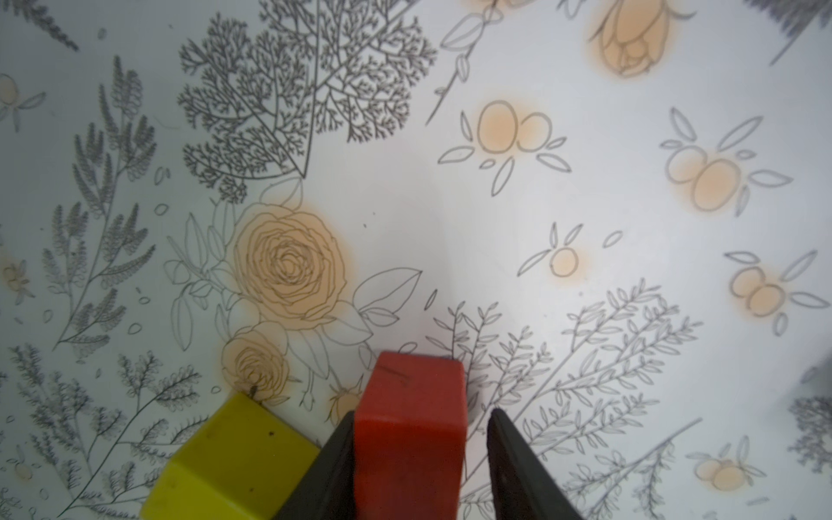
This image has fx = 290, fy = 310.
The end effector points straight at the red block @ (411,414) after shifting 2 millimeters to the left and 18 millimeters up.
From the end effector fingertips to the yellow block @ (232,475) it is 60 millimeters.
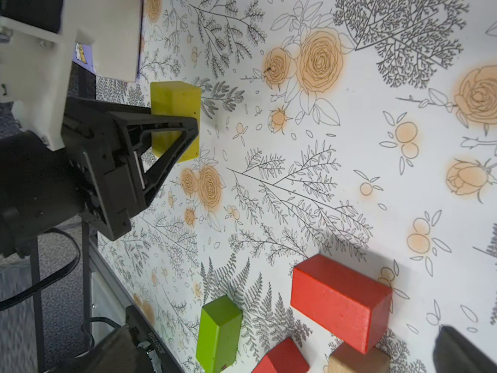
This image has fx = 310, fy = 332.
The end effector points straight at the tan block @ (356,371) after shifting 46 millimeters to the right and 101 millimeters down.
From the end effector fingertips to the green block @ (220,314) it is 229 millimeters.
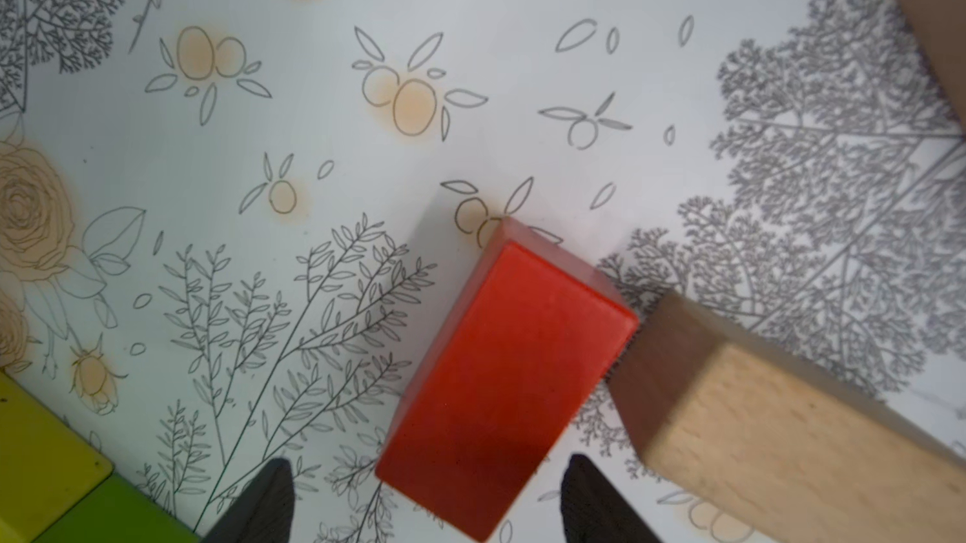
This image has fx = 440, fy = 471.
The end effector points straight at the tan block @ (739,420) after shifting 60 millimeters to the right and 21 millimeters up.
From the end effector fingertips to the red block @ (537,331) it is 40 millimeters.
